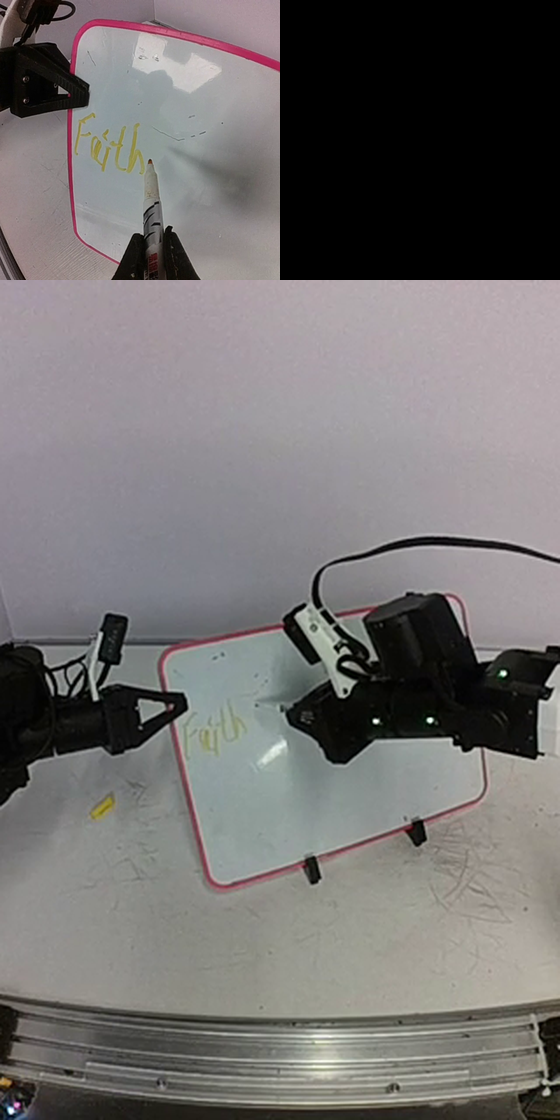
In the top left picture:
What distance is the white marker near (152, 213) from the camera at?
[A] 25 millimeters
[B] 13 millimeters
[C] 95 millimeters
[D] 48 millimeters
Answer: [C] 95 millimeters
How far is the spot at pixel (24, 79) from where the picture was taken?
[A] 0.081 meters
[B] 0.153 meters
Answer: [B] 0.153 meters
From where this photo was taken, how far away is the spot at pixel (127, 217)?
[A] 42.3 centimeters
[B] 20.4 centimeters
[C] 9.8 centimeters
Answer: [B] 20.4 centimeters
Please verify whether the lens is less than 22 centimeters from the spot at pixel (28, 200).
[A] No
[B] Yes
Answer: [A] No
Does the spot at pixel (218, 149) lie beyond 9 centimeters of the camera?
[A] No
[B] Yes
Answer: [B] Yes
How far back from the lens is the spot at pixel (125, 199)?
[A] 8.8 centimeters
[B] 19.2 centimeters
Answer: [B] 19.2 centimeters
